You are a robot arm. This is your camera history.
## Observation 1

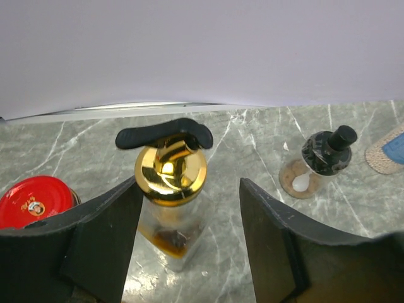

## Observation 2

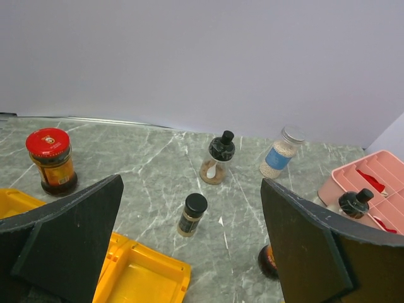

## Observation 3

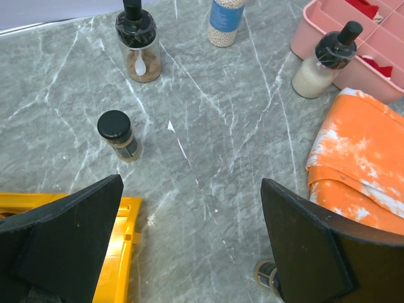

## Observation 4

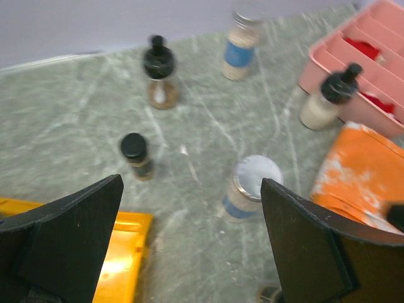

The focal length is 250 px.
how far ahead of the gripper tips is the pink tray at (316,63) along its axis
0.353 m
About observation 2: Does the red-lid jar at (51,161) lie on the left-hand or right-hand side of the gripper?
Left
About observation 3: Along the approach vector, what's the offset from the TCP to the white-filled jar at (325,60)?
0.280 m
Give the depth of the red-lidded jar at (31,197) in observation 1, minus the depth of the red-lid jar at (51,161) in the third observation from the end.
-0.192 m
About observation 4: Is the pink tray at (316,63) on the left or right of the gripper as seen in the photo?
Right
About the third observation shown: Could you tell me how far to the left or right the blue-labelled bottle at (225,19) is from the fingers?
0.044 m right
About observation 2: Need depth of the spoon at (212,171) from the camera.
0.586 m
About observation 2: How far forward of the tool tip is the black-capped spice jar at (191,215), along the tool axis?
0.115 m
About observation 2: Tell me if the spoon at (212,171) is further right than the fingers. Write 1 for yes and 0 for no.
1
